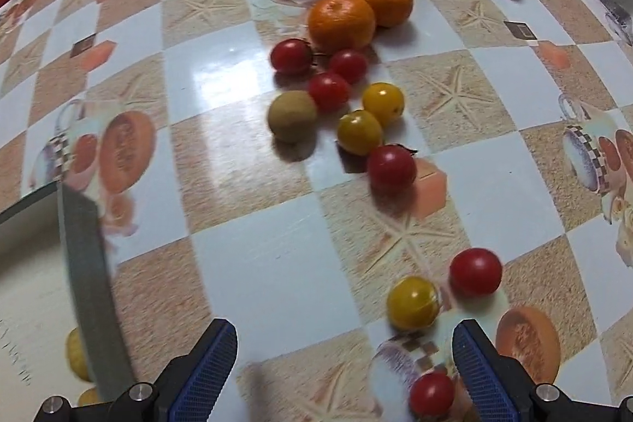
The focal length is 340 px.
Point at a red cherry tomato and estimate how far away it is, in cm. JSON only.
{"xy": [475, 270], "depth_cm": 13.7}
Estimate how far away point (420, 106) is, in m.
0.174
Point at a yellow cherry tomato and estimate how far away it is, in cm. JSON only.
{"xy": [382, 98], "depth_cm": 15.5}
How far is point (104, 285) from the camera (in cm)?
13.3
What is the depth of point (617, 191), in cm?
17.3
